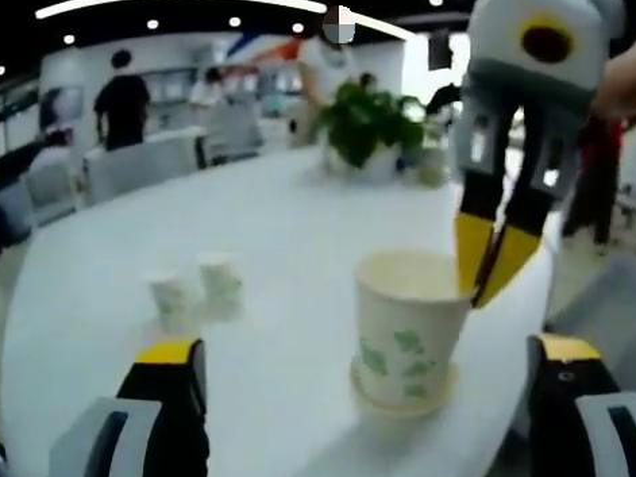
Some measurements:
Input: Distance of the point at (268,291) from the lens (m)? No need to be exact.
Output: 0.43 metres
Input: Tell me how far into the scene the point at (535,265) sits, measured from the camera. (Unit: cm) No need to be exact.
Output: 42 centimetres
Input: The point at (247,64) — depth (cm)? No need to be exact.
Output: 464 centimetres
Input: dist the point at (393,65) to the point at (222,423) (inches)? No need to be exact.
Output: 255 inches
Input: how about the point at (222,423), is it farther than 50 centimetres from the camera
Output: no
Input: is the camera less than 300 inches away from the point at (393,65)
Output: yes
